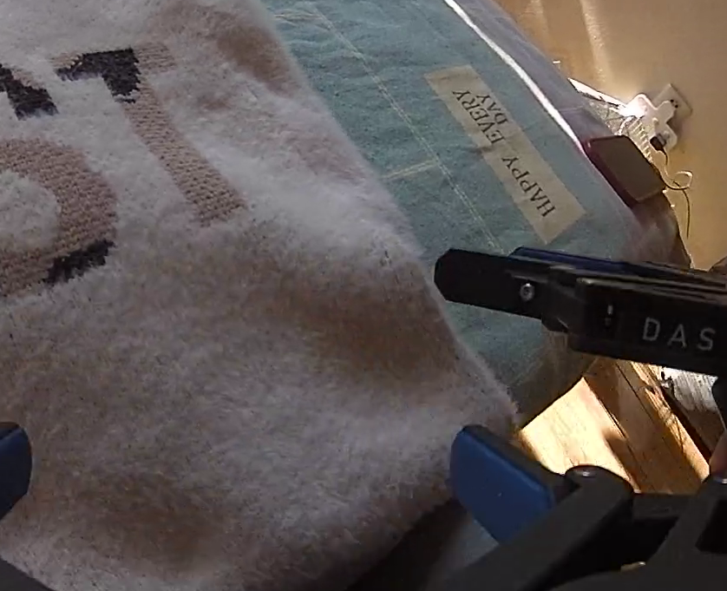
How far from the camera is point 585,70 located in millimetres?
1535

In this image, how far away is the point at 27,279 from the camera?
0.566 ft

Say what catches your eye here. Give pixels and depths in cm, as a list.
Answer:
- folded fluffy white sweater (94, 248): 18.9 cm

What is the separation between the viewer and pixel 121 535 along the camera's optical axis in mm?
166

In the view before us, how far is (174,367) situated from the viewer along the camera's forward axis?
18.8 cm

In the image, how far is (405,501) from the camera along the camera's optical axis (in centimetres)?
20.5

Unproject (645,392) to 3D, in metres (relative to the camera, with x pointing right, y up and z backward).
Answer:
(0.659, -0.222, -1.386)

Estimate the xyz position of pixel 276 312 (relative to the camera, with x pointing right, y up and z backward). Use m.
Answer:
(-0.029, -0.006, -0.216)

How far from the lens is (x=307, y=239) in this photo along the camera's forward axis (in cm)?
23.2

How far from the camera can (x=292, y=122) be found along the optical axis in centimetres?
26.7

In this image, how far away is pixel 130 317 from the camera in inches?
7.34

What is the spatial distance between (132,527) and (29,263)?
0.085 metres

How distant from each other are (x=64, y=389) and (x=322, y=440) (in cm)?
8.1

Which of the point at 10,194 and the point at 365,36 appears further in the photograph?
the point at 365,36

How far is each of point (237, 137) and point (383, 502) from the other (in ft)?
0.496

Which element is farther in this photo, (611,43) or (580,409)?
(611,43)

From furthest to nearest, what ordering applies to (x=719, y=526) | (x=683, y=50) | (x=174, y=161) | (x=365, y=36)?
(x=683, y=50) > (x=365, y=36) > (x=174, y=161) > (x=719, y=526)

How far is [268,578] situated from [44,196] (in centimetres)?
13.9
